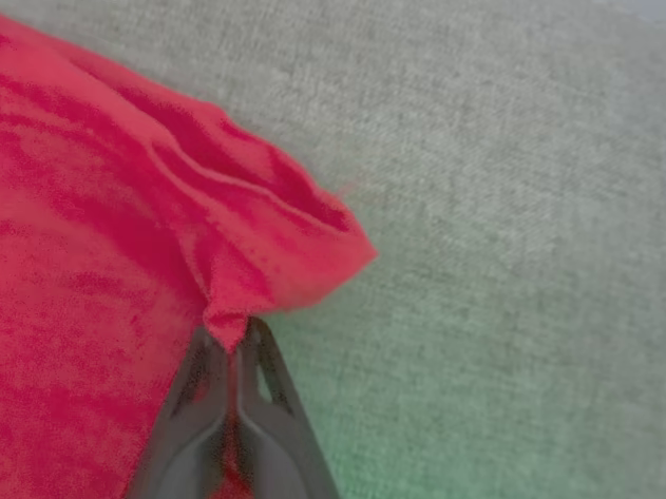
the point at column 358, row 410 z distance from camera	12.1 cm
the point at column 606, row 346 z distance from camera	13.8 cm
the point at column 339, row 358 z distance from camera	12.1 cm
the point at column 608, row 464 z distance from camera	13.3 cm
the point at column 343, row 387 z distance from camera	12.0 cm
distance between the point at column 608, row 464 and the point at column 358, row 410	5.9 cm
